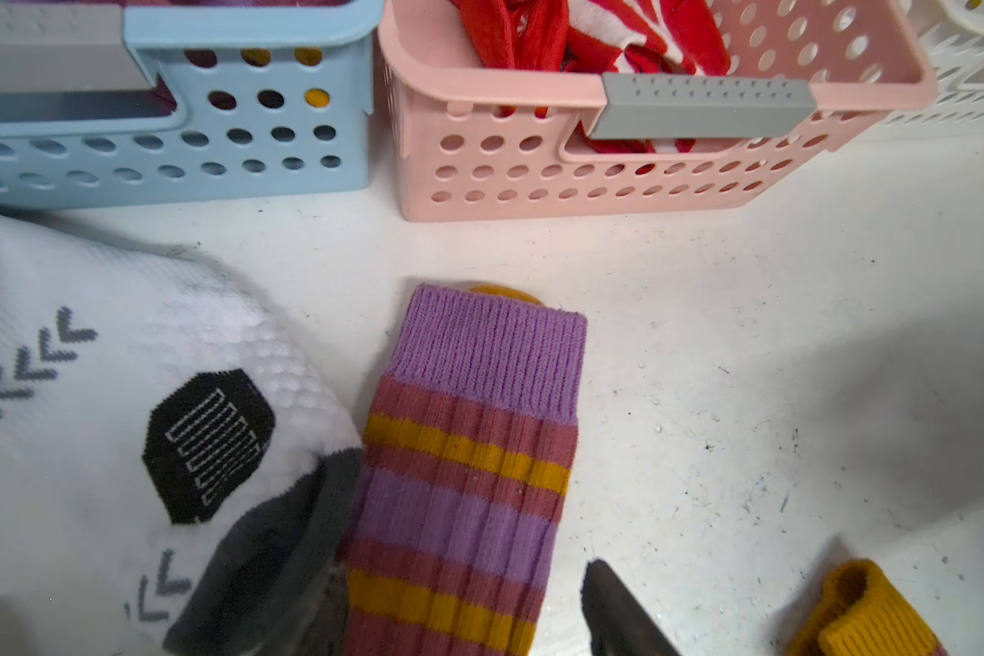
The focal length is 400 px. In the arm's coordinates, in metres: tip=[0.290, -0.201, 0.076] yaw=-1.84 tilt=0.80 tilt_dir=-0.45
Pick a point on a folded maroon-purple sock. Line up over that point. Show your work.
Folded maroon-purple sock: at (466, 497)
Going straight down, the gripper lands at: (434, 551)
Error right in the picture ≈ 0.012 m
Error up in the picture ≈ 0.016 m
Picture right, in the arm's axes = (cos(yaw), sin(yaw)) = (cos(-1.84), sin(-1.84)) = (-0.266, -0.964)
Picture up, in the arm's axes = (-sin(yaw), cos(yaw)) = (0.964, -0.266)
Move = error right × picture right + error up × picture up = 0.012 × (-0.266, -0.964) + 0.016 × (0.964, -0.266) = (0.012, -0.016) m
New position = tip + move = (0.290, -0.201) + (0.012, -0.016) = (0.302, -0.217) m
Length of the move = √(0.012² + (-0.016)²) = 0.02000 m
Lined up already (within 0.02 m)? 0.02000 ≥ 0.02, so no
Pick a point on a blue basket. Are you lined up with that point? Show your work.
Blue basket: at (261, 27)
Going straight down, the gripper lands at: (434, 551)
Error right in the picture ≈ -0.055 m
Error up in the picture ≈ 0.125 m
Picture right, in the arm's axes = (cos(yaw), sin(yaw)) = (cos(-1.84), sin(-1.84)) = (-0.266, -0.964)
Picture up, in the arm's axes = (-sin(yaw), cos(yaw)) = (0.964, -0.266)
Move = error right × picture right + error up × picture up = -0.055 × (-0.266, -0.964) + 0.125 × (0.964, -0.266) = (0.135, 0.020) m
New position = tip + move = (0.290, -0.201) + (0.135, 0.020) = (0.425, -0.181) m
Length of the move = √(0.135² + 0.020²) = 0.136 m
Lined up (within 0.02 m)? 0.136 ≥ 0.02, so no
